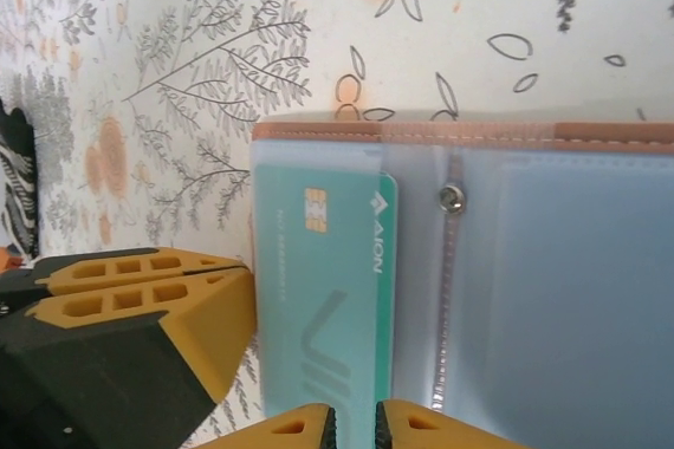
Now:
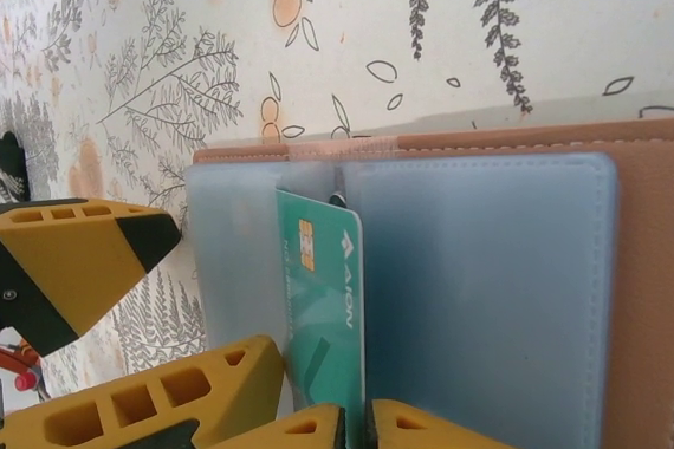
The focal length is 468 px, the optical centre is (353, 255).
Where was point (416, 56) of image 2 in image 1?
[563, 28]
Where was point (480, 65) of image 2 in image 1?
[658, 39]
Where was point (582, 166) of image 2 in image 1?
out of view
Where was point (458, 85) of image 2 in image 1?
[621, 64]
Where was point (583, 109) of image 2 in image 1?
out of view
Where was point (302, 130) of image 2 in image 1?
[390, 113]
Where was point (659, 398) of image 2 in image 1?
out of view
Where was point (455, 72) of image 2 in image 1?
[619, 48]
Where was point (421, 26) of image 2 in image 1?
out of view
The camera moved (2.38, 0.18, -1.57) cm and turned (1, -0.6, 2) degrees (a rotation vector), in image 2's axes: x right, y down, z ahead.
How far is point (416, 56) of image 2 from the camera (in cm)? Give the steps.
In image 1: (563, 28)
Lens distortion: small
Corrected for the turn = (563, 28) rotated by (-1, 0.6, -2) degrees = (559, 30)
Shift in x = 559 - 416 = 143 px
Pixels from centre = 559 - 353 = 206 px
Depth = (focal length * move right - pixels from centre * move ahead) / shift = (468 * 2.38 - 206 * (-1.57)) / 143 = (1113.84 - (-323.42)) / 143 = 1437.26 / 143 = 10.1 cm
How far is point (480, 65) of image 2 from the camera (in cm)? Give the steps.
In image 1: (658, 39)
Lens distortion: small
Corrected for the turn = (658, 39) rotated by (-1, 0.6, -2) degrees = (655, 37)
Shift in x = 655 - 480 = 175 px
Pixels from centre = 655 - 353 = 302 px
Depth = (focal length * move right - pixels from centre * move ahead) / shift = (468 * 2.38 - 302 * (-1.57)) / 175 = (1113.84 - (-474.14)) / 175 = 1587.98 / 175 = 9.1 cm
